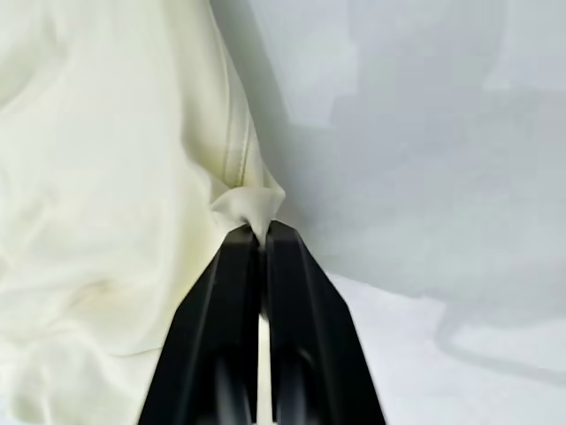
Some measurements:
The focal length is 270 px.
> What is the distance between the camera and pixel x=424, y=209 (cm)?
Pixel x=424, y=209 sits about 9.7 centimeters away.
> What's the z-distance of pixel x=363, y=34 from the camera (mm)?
Its depth is about 92 millimeters.
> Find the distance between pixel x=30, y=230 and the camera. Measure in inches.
7.1 inches or so.
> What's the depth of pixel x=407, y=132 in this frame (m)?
Maybe 0.093 meters.
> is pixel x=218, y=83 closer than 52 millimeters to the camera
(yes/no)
No.
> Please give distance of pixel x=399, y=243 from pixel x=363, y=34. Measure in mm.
Roughly 75 millimeters in a straight line.
